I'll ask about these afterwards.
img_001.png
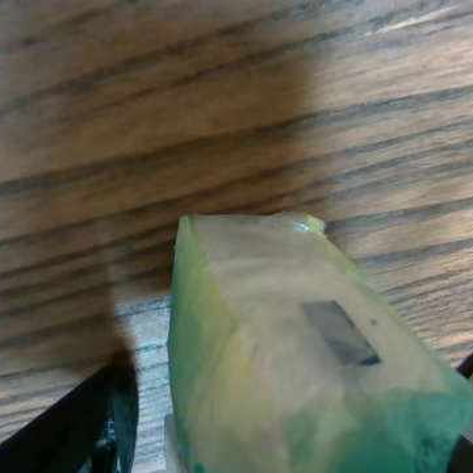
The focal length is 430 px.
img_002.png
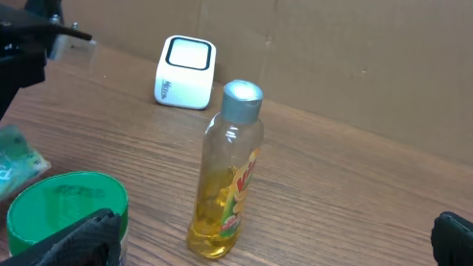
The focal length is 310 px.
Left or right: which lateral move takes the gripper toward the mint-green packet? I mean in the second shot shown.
left
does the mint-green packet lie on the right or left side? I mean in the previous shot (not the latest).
right
